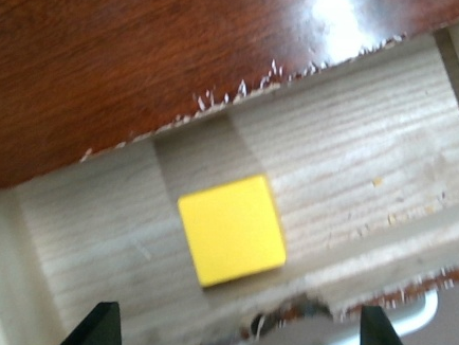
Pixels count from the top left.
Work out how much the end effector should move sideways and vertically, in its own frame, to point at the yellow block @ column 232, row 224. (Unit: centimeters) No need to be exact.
1 to the left and 2 up
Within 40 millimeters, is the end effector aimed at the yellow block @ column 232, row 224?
Yes
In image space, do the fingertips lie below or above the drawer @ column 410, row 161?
Below
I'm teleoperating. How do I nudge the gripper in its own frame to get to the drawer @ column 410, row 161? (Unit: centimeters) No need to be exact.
10 to the right, 5 up and 11 forward
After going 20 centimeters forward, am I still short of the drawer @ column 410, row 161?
No
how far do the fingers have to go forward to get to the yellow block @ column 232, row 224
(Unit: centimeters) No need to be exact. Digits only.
6
